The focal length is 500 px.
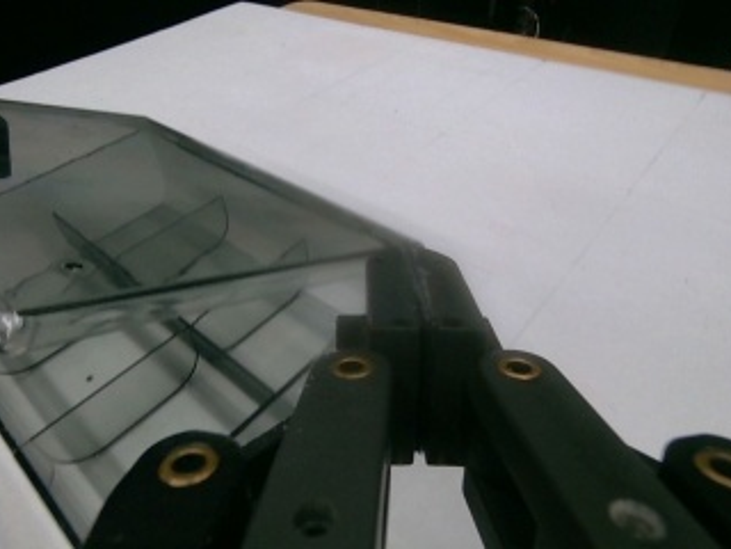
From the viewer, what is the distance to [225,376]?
195 mm

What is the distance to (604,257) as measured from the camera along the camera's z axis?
229 millimetres

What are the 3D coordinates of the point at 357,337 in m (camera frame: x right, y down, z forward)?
(-0.001, 0.011, 0.085)

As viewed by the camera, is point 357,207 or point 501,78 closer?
point 357,207

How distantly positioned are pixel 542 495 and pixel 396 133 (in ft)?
0.997

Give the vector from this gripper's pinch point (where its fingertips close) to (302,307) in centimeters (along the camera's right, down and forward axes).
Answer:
(-3.7, 0.8, 10.9)

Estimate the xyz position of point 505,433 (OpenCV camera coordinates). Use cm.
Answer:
(1.8, 2.0, 6.2)

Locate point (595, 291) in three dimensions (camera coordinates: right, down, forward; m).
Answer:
(0.099, 0.007, 0.213)

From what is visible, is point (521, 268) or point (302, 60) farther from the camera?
point (302, 60)

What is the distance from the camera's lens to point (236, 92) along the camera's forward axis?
40.1 centimetres

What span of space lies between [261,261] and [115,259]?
0.248 ft

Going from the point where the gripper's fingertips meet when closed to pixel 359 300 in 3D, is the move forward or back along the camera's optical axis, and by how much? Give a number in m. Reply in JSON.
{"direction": "forward", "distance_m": 0.113}

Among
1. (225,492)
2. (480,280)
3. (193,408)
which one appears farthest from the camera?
(480,280)

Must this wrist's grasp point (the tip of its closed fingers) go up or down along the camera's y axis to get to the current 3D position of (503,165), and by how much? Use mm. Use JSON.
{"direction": "up", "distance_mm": 71}

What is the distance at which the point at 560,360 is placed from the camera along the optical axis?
0.617 feet

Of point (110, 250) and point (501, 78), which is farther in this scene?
point (501, 78)

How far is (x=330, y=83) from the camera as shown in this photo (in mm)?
403

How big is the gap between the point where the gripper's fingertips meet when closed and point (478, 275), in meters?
0.121

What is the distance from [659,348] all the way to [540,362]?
5.68 inches

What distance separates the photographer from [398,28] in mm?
507

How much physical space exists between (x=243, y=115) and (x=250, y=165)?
7.8cm

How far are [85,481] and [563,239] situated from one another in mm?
222

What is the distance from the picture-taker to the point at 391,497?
15.5cm

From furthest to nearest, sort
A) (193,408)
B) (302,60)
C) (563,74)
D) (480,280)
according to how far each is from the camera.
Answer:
(302,60) → (563,74) → (480,280) → (193,408)

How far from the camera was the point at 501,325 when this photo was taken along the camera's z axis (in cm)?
20.3

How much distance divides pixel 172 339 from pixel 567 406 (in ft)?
0.599

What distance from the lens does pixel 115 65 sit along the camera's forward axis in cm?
46.0
